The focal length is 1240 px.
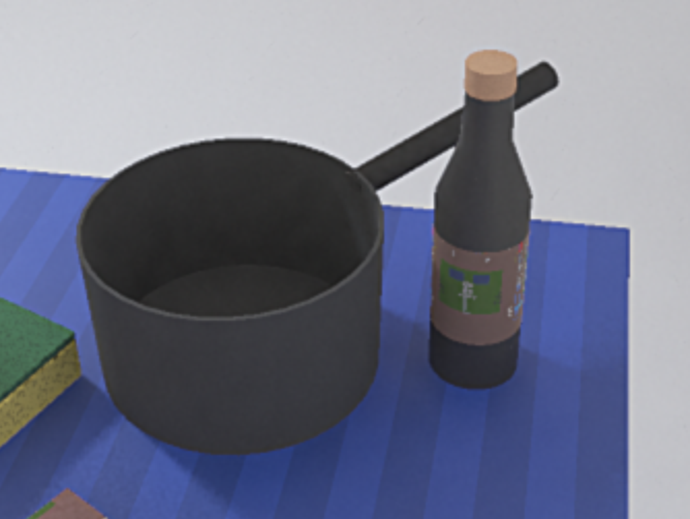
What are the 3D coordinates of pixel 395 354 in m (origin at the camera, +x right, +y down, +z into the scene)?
(0.035, 0.066, 0.867)

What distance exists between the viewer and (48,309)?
0.907 meters

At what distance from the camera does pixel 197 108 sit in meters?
2.391

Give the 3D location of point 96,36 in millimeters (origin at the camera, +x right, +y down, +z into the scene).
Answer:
(-540, -485, 2640)

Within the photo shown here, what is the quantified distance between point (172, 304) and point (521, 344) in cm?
25.1

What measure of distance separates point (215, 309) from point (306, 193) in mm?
108

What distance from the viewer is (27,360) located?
80.5 cm

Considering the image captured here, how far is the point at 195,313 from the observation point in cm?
89.7

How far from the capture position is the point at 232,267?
0.938 m

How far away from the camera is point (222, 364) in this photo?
2.436 feet

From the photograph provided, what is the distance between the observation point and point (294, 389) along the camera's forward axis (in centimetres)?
76.9

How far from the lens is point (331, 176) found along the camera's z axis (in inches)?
33.99
